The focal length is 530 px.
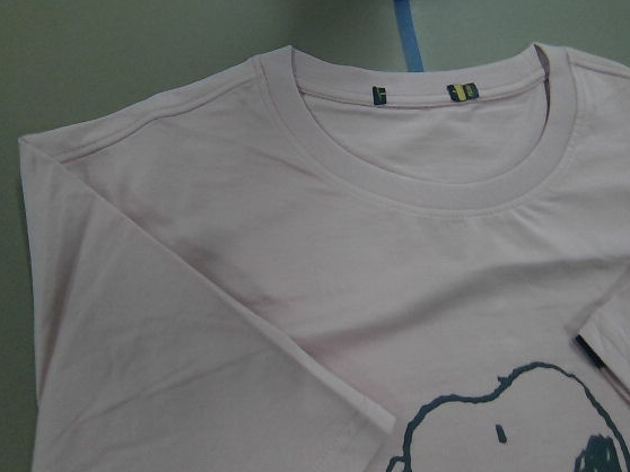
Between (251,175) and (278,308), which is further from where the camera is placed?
(251,175)

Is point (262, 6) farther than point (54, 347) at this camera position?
Yes

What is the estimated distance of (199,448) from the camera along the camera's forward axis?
0.782ft

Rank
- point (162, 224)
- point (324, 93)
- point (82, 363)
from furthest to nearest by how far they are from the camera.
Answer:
point (324, 93), point (162, 224), point (82, 363)

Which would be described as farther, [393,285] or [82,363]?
[393,285]

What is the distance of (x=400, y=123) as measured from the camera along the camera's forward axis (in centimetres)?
30.2

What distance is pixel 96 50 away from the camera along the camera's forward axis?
29.9 centimetres

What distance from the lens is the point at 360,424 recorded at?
24.8 cm

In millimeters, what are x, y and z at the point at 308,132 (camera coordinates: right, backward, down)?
(-3, -294, -58)

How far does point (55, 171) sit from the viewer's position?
0.272m

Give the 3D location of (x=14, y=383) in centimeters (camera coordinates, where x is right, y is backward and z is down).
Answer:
(-13.5, -24.1, 6.6)

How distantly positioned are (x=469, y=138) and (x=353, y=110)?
0.228 feet

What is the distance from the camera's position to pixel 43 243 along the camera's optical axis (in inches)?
10.18

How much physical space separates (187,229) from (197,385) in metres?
0.077

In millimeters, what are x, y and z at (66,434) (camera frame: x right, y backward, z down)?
(-109, -235, 87)

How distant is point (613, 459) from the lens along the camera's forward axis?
254mm

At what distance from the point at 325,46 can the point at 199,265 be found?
0.498 feet

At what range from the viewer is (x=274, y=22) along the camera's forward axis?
0.316m

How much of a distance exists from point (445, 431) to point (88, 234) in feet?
0.652

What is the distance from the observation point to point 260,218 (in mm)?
276

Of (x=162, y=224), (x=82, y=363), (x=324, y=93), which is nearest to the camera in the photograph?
(x=82, y=363)

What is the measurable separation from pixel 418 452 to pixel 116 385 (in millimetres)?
143

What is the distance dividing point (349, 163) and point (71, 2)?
18.7 cm
